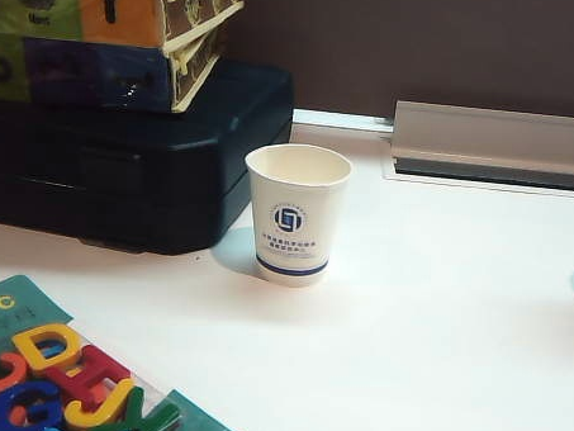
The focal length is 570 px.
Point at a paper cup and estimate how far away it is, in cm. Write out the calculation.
Position in the image: (297, 252)
Edge pixels: (269, 279), (303, 144)
Apparent size = √((303 − 269)² + (279 − 144)²) = 139 px
Actual size ≈ 10.2 cm
Distance = focal length × actual size / apparent size = 570 × 10.2 / 139 = 41.8 cm
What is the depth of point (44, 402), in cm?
25.3
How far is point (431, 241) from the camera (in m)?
0.496
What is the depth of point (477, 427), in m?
0.313
